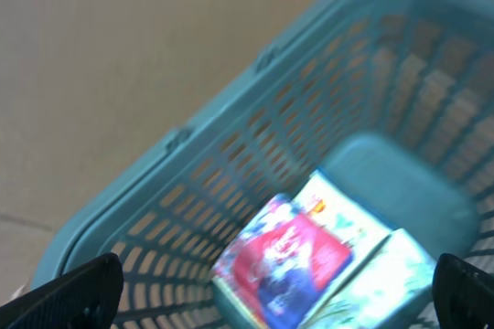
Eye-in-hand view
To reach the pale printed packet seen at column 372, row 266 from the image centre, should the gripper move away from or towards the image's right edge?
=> Towards.
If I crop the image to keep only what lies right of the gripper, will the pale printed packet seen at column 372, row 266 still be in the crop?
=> Yes.
